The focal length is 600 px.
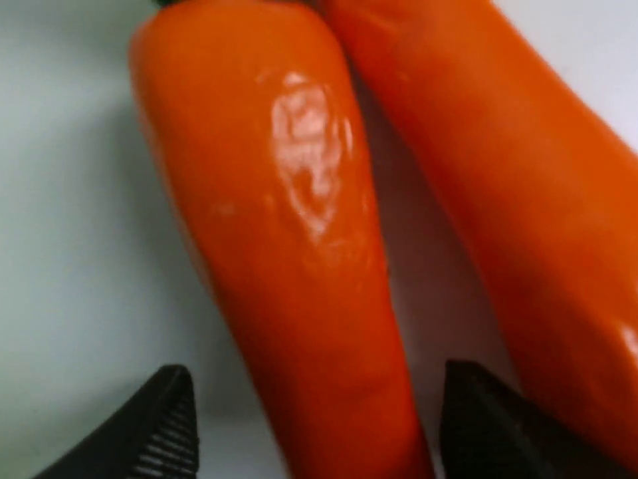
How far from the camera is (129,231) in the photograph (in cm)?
12.6

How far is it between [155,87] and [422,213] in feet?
0.188

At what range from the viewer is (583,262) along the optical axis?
8.9cm

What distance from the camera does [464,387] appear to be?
0.339ft

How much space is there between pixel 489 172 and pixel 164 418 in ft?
0.211

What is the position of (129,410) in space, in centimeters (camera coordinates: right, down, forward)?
(-3.0, 2.7, 9.4)

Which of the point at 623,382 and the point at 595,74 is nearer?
the point at 623,382

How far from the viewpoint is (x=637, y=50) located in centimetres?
12.2

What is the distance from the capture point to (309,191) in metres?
0.092

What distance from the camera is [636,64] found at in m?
0.122

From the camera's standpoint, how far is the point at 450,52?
99 millimetres

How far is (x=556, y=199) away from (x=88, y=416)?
102mm

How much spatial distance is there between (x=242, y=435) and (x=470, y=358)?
0.158ft

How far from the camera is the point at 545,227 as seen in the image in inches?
3.60

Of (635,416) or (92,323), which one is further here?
(92,323)

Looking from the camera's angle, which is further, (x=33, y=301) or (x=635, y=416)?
(x=33, y=301)

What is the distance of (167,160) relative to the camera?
0.314ft

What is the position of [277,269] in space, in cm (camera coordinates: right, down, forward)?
(-0.6, 0.5, 9.3)

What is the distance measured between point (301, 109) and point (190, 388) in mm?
55

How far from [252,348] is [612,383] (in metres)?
0.054

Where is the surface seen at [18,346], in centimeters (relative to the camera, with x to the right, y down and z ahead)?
(-6.6, 2.4, 13.0)
